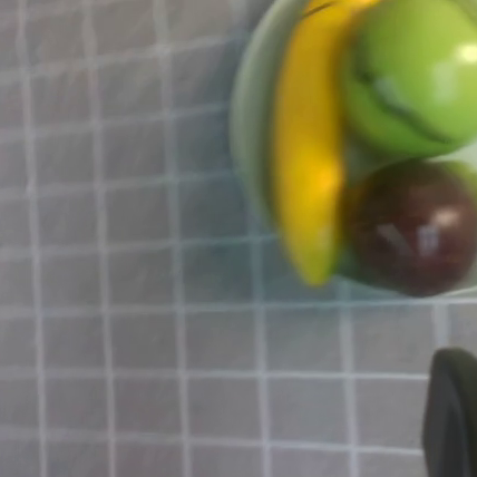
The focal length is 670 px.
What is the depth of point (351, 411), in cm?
37.4
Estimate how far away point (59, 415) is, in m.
0.441
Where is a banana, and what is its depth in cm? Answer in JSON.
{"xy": [307, 154], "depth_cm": 34.0}
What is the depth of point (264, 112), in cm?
37.8
